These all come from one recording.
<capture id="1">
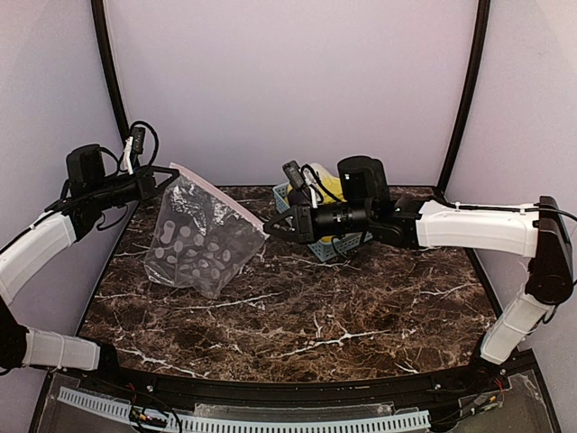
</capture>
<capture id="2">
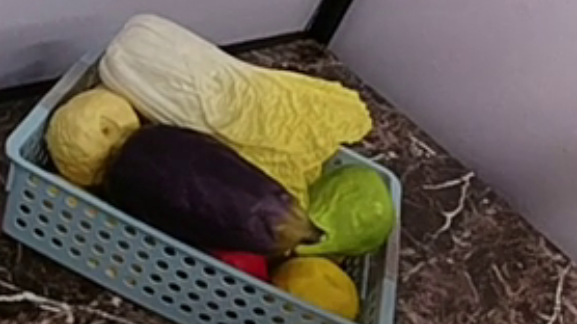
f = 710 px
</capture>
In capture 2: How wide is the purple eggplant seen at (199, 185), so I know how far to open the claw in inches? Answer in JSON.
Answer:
{"answer_in": 2.6}
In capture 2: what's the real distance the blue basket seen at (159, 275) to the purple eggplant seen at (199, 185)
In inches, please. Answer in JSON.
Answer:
{"answer_in": 3.3}
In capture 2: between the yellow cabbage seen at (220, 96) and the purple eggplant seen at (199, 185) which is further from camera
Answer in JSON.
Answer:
{"answer": "yellow cabbage"}
